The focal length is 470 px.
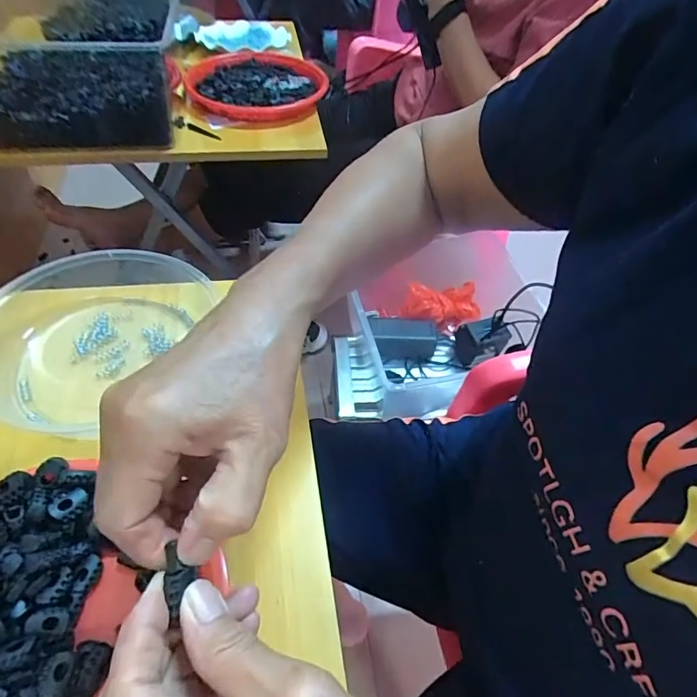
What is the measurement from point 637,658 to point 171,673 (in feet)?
0.62

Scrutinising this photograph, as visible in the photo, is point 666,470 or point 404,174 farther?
point 404,174

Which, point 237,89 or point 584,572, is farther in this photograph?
point 237,89

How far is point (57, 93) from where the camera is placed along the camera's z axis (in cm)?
69.9

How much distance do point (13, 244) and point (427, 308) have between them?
1142 mm

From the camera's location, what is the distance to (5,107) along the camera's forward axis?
25.73 inches

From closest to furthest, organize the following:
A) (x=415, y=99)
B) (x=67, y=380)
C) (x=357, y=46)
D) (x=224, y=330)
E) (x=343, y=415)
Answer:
(x=224, y=330) → (x=67, y=380) → (x=343, y=415) → (x=415, y=99) → (x=357, y=46)

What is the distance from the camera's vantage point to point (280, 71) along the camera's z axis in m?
0.88

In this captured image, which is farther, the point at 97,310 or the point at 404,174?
the point at 97,310

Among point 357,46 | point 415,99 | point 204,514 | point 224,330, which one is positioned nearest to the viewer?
point 204,514

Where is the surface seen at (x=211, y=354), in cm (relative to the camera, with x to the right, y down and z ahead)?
(-5.9, 0.3, 20.3)

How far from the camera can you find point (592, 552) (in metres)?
0.22

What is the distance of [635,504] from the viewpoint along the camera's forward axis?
0.656ft

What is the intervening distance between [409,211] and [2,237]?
4.366ft

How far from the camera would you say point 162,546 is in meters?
0.20

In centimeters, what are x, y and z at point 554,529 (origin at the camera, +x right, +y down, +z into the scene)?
(10.4, 9.2, 24.0)

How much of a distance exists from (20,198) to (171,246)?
385 mm

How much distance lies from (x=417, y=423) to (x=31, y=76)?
0.77 m

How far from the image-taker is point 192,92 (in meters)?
0.79

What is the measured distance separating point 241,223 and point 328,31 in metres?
1.07

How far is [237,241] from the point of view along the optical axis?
1288 millimetres

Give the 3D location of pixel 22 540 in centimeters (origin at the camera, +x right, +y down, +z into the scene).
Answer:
(-19.0, 11.1, 27.5)

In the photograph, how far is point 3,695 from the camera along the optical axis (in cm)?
23.6
